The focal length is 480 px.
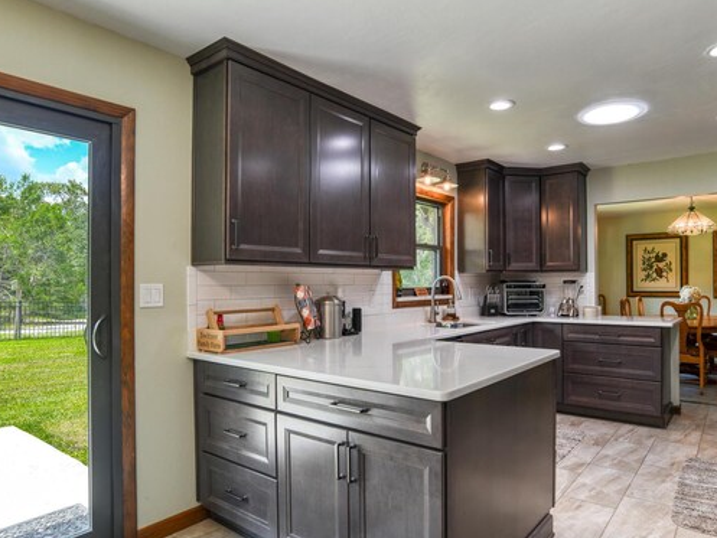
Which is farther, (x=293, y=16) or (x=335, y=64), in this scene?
(x=335, y=64)

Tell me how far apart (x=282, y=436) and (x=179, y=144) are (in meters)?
1.52

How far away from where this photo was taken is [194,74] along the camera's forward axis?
254 cm

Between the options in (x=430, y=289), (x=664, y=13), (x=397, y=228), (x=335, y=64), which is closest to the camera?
(x=664, y=13)

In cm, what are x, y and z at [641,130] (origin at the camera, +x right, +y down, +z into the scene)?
(217, -106, 352)

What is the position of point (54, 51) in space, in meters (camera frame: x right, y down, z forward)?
(-1.26, -0.90, 2.12)

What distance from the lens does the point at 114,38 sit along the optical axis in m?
2.30

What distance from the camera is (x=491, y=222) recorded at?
4558mm

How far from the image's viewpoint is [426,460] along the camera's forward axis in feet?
5.05

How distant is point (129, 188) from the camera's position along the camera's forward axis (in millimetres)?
2303

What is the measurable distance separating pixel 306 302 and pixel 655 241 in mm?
6801

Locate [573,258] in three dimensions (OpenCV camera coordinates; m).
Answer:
(2.13, -0.10, 4.57)

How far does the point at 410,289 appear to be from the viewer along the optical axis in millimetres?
4145

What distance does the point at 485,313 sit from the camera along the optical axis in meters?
4.89

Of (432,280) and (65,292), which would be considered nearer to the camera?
(65,292)

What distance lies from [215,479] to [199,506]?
227 mm

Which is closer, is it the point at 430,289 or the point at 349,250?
the point at 349,250

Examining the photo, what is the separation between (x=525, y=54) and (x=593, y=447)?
2.72m

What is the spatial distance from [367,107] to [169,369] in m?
1.89

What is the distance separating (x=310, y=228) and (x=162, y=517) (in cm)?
161

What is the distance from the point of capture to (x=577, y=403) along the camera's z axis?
13.5 feet

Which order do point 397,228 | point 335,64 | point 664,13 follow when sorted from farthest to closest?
point 397,228 > point 335,64 > point 664,13

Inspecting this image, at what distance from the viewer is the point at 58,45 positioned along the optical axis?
7.01 ft
